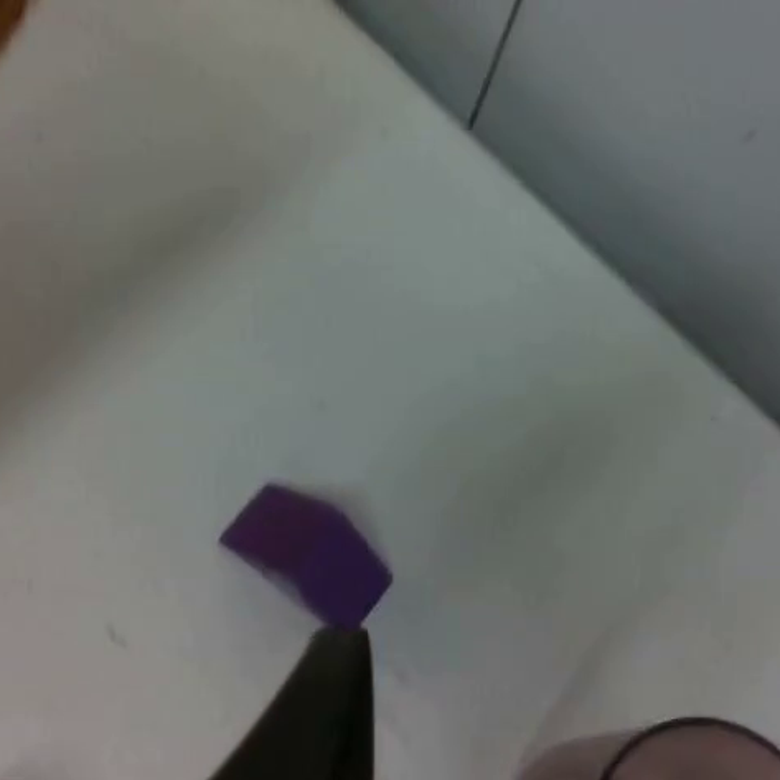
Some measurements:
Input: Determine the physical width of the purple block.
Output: 2.9 centimetres
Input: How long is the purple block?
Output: 5.7 centimetres
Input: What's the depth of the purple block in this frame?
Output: 33.9 centimetres
